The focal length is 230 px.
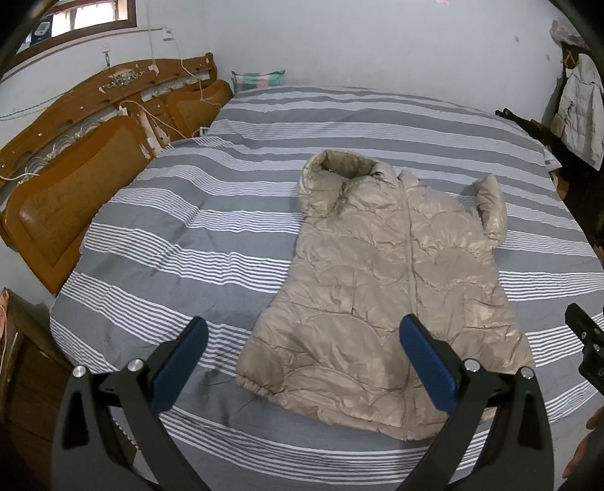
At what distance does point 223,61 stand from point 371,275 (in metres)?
1.921

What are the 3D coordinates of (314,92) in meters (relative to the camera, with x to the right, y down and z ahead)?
(0.072, -0.919, 1.156)

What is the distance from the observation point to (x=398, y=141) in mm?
960

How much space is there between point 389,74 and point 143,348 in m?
1.942

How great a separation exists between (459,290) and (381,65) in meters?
1.645

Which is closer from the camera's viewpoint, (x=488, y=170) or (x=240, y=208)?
(x=240, y=208)

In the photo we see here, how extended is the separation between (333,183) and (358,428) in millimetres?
542

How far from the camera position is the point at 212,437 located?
245 millimetres

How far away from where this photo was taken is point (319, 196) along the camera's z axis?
544 millimetres

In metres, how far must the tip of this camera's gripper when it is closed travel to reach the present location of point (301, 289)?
0.270

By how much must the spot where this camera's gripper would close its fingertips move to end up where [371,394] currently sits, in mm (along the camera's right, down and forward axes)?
(92, 161, 125)

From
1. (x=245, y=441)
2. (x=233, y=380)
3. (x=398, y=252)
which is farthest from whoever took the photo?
(x=398, y=252)

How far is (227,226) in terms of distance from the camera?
0.615m

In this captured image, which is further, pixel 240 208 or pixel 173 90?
pixel 173 90

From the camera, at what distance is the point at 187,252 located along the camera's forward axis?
0.540m

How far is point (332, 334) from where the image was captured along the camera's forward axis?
1.081 feet

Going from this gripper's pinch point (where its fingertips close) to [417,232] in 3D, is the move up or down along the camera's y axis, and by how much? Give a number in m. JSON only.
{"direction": "up", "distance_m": 0.069}

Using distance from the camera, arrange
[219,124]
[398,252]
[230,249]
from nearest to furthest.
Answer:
1. [398,252]
2. [230,249]
3. [219,124]

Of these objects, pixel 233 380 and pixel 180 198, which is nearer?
pixel 233 380

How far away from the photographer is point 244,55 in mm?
1283

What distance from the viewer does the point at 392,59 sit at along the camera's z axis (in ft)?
3.795

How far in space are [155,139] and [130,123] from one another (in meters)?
0.172

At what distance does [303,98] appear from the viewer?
1114 millimetres

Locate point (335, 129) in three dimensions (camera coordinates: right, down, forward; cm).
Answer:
(16.2, -58.0, 103.3)

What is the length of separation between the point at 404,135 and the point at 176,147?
3.561ft

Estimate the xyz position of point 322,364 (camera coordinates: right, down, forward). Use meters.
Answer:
(0.029, 0.167, 0.301)

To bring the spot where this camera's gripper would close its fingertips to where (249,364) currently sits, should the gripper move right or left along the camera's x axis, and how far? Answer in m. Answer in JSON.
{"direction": "left", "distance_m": 0.074}
